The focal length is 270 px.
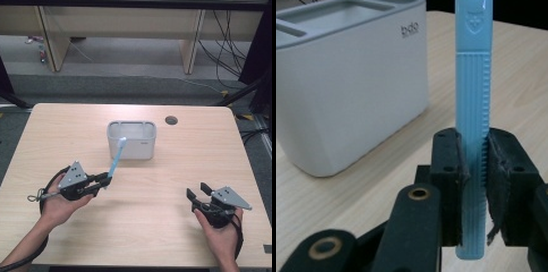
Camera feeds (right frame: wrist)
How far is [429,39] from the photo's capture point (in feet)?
1.566

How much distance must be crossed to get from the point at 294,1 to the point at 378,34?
1509 mm

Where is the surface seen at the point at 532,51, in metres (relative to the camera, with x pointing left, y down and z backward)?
(-0.191, -0.134, -0.408)

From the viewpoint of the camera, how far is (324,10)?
9.42 inches

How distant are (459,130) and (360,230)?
0.135m

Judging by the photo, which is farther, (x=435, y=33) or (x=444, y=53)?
(x=435, y=33)

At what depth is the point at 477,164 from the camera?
8.9cm

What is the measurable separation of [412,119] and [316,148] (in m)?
0.103

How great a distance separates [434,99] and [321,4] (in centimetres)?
14.7

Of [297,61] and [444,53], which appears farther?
[444,53]

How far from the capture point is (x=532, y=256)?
2.71 inches

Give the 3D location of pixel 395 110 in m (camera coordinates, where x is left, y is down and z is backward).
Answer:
(0.014, -0.023, -0.257)

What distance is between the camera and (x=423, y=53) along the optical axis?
9.93 inches

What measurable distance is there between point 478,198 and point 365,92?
15.2 cm

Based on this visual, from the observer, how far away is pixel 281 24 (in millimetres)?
198

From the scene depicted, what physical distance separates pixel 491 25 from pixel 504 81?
28.5 cm

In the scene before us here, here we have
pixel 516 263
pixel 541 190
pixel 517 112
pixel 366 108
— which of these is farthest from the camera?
pixel 517 112

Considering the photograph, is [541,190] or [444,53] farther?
[444,53]

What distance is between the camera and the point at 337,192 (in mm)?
224

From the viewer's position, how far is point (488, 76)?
0.264ft

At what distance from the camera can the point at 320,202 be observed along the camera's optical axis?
0.218 metres

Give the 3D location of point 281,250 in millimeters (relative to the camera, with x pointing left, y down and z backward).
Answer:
(83, 74, -190)

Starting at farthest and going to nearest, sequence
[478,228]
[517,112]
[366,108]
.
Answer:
[517,112]
[366,108]
[478,228]
